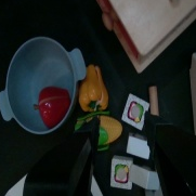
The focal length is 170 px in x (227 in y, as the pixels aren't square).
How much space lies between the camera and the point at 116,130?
284 millimetres

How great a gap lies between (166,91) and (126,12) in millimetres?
142

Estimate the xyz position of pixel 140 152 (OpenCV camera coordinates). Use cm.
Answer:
(6.8, 6.5, 26.7)

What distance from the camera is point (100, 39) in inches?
12.55

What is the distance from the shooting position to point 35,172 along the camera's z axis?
0.077 m

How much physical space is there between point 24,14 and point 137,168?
305 mm

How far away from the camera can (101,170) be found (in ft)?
1.003

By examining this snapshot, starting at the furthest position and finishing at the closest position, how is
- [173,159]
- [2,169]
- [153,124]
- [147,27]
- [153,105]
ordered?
1. [2,169]
2. [153,105]
3. [147,27]
4. [153,124]
5. [173,159]

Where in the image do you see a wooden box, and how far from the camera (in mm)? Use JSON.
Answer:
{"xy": [153, 8], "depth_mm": 198}

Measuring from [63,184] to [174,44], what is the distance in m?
0.287

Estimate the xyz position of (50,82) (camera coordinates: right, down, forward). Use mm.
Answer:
(-88, -21, 326)

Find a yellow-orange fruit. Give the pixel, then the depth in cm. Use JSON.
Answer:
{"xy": [93, 90], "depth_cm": 27.3}

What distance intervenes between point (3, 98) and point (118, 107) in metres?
0.195

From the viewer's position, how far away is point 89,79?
28.1 cm

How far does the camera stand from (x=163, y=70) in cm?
29.5

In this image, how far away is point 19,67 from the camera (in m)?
0.306

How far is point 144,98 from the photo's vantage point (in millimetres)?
298

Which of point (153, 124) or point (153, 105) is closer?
point (153, 124)

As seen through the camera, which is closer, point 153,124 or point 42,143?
point 153,124
